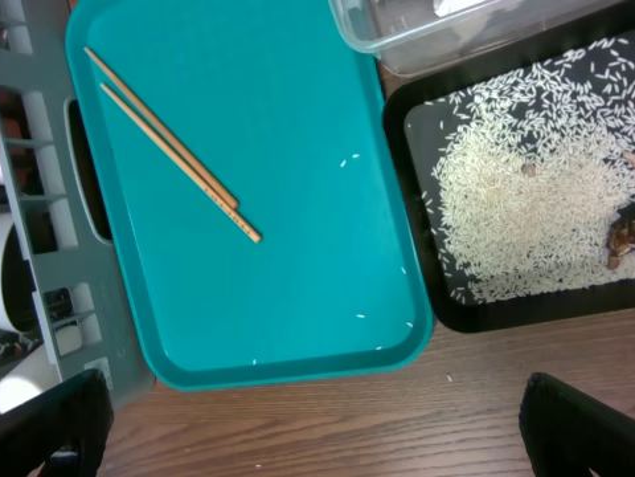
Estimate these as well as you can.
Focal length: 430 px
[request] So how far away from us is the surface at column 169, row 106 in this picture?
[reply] about 41.7 cm
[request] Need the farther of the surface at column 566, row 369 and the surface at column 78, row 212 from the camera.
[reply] the surface at column 78, row 212
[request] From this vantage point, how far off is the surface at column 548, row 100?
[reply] about 30.6 cm
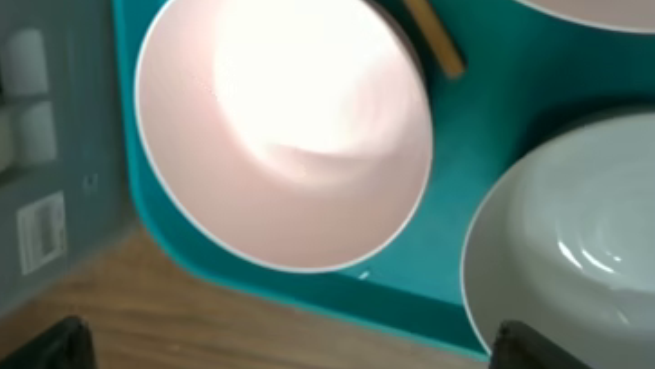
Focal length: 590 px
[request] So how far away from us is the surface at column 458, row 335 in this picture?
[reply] about 26.7 cm
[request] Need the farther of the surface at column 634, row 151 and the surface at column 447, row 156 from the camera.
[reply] the surface at column 447, row 156
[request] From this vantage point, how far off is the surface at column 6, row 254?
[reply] about 24.3 cm
